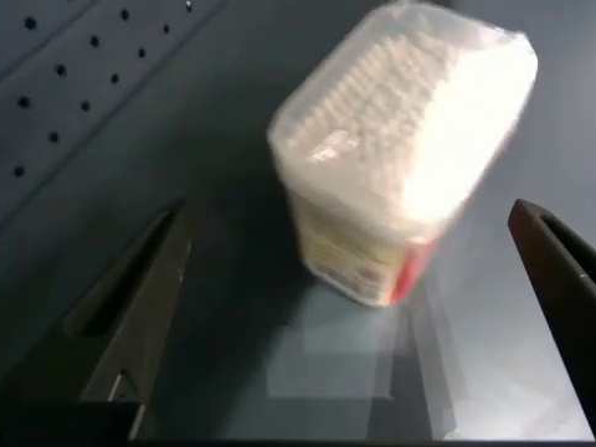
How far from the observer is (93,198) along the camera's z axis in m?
0.218

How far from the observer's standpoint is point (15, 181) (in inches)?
8.19

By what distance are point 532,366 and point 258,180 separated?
0.504 feet

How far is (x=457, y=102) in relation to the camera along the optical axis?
11.9 centimetres

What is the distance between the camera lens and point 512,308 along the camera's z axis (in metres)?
0.171

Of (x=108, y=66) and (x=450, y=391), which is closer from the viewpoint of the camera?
(x=450, y=391)

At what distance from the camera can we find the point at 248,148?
0.228 meters

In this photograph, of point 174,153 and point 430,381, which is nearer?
point 430,381

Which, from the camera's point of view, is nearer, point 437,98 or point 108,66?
point 437,98

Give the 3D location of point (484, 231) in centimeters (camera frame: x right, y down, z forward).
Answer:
(8.7, 0.4, 18.5)

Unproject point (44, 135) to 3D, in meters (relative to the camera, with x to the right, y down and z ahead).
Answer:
(-0.126, -0.044, 0.213)

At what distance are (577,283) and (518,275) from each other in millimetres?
90

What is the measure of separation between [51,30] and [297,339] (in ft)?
0.584

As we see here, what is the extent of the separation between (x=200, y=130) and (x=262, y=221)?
68mm

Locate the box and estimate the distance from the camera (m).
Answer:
[406, 148], 0.112 m

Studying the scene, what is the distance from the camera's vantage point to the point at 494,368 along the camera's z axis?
16.0 cm

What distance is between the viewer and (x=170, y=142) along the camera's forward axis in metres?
0.231

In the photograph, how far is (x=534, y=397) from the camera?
6.05 inches
